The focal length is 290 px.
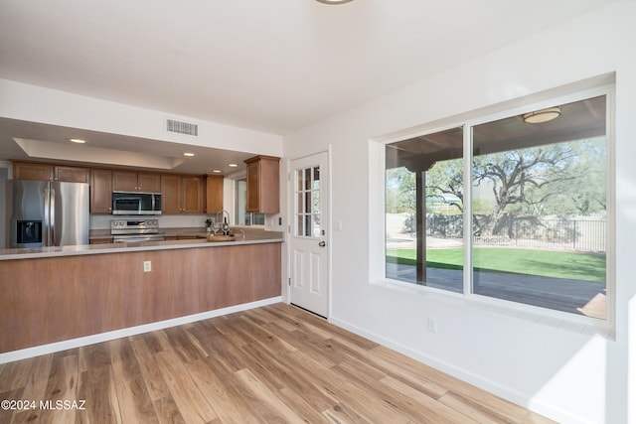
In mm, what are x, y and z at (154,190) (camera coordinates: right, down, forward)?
(-3224, -431, 5691)

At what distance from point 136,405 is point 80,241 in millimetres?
3690

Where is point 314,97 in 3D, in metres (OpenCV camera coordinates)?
(-0.04, -1.17, 2.95)

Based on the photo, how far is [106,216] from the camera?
5.48m

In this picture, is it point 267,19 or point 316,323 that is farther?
point 316,323

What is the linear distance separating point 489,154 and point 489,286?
104cm

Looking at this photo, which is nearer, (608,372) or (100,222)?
(608,372)

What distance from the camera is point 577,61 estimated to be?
1.73 meters

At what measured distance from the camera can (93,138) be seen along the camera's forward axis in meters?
3.18

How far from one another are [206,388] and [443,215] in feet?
7.81

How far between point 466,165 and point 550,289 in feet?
3.50

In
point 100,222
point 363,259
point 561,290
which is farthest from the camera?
point 100,222

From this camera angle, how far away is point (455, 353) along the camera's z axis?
7.53 feet

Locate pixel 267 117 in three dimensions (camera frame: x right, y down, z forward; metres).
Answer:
(-0.61, -1.15, 3.51)

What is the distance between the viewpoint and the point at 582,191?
186 cm

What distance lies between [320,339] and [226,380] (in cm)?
106

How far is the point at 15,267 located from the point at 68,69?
6.00 feet

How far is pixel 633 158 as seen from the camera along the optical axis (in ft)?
5.13

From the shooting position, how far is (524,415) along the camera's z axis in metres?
1.85

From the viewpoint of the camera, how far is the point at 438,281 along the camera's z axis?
262cm

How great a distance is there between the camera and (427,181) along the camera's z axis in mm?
2723

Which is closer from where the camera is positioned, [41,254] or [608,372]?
[608,372]

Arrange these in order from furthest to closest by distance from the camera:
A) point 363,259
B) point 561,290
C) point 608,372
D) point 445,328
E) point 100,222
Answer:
point 100,222, point 363,259, point 445,328, point 561,290, point 608,372
